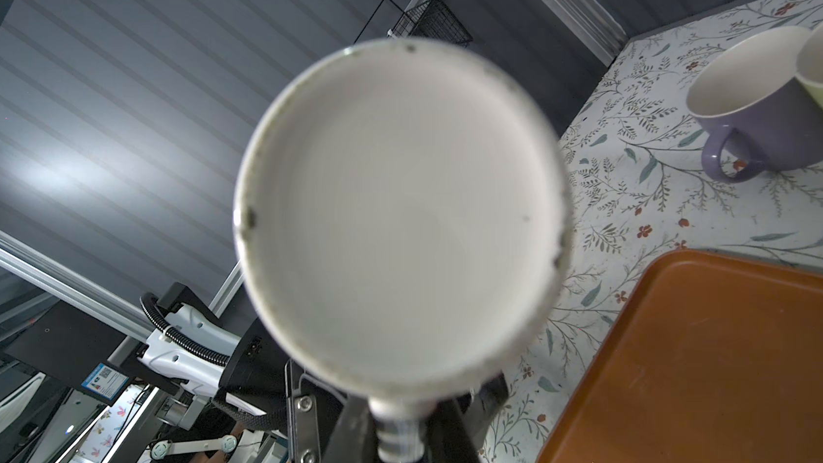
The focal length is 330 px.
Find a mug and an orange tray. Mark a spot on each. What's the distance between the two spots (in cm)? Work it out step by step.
Mug: at (751, 76), depth ~ 31.5 cm
Orange tray: at (731, 397), depth ~ 23.9 cm
Gap across the image ~ 26.2 cm
Depth gap = 31.5 - 23.9 = 7.6 cm
Total distance = sqrt(gap across the image**2 + depth gap**2) = sqrt(26.2**2 + 7.6**2) = 27.3 cm
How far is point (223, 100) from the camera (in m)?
0.635
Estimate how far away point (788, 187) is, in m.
0.288
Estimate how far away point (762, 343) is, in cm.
24.1
